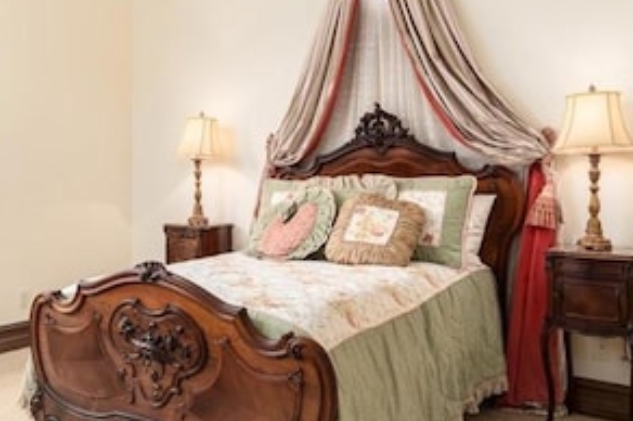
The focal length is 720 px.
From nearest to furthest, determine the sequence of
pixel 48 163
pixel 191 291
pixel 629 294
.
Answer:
pixel 191 291 < pixel 629 294 < pixel 48 163

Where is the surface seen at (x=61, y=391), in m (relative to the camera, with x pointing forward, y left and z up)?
(2.95, 1.05, -0.74)

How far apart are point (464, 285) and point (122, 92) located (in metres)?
3.08

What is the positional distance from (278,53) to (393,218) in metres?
1.63

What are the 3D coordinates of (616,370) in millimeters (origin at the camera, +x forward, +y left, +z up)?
(3795, -1404, -736)

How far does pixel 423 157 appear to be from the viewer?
4.08 metres

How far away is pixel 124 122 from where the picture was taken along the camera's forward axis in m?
5.36

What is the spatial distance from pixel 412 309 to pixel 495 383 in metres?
0.93

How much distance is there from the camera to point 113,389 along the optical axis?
2.79 m

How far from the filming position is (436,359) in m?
3.11

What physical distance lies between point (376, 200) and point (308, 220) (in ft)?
1.16

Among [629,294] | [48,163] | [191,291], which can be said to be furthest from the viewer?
[48,163]

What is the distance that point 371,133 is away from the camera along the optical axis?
4.22m

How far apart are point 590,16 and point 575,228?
41.8 inches

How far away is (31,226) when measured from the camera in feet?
15.3

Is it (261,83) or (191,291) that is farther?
(261,83)

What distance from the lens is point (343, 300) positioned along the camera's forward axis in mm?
2694

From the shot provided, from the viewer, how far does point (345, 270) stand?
332cm

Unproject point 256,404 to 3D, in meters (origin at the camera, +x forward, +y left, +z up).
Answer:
(2.42, 0.20, -0.62)

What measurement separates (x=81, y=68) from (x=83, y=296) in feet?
8.59

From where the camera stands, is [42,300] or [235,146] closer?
[42,300]

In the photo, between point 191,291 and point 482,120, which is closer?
point 191,291

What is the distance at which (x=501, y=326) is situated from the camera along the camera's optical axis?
3830 mm
